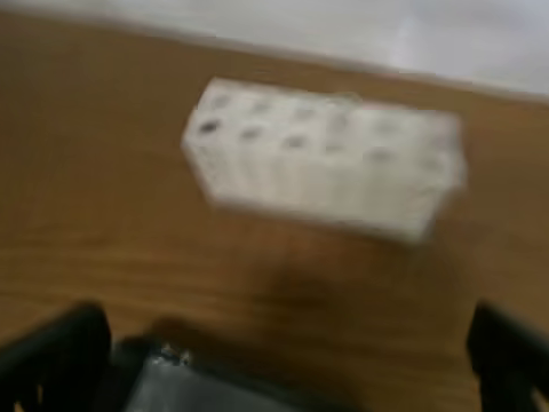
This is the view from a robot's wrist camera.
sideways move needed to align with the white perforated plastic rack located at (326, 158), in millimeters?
right 23 millimeters
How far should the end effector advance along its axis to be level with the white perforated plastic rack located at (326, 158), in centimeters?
16.9 centimeters
